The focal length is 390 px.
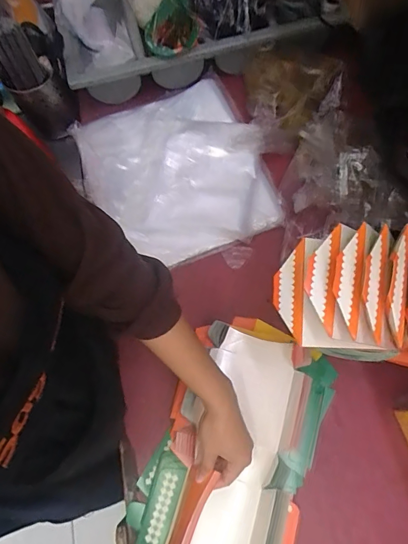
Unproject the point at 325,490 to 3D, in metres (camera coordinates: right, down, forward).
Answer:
(0.160, 0.289, 0.521)

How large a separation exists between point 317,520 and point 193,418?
21.0 cm

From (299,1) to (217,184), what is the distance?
1.174 ft

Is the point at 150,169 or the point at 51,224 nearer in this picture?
the point at 51,224

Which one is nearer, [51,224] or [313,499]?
[51,224]

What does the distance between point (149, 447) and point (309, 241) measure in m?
0.371

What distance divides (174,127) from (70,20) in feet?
0.960

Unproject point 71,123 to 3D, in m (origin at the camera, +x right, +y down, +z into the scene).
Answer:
(-0.243, -0.272, 0.726)

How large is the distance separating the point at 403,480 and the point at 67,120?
77.9 cm

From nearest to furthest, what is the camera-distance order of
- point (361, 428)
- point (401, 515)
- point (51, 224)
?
point (51, 224), point (401, 515), point (361, 428)

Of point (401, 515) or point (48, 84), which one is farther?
point (48, 84)

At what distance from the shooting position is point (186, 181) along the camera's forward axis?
665mm

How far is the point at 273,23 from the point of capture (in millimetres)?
725

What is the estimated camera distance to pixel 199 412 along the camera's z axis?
1.682ft

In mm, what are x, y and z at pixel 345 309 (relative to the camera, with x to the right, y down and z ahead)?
(123, 33, 341)

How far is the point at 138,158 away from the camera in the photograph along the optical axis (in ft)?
2.332

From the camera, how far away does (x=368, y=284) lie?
12.93 inches

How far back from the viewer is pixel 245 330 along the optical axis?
1.907 ft

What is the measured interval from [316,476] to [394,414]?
0.137 m

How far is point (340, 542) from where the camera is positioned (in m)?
0.500

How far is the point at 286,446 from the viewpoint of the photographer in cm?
51.6

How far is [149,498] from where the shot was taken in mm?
522

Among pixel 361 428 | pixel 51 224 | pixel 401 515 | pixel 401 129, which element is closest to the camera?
pixel 51 224
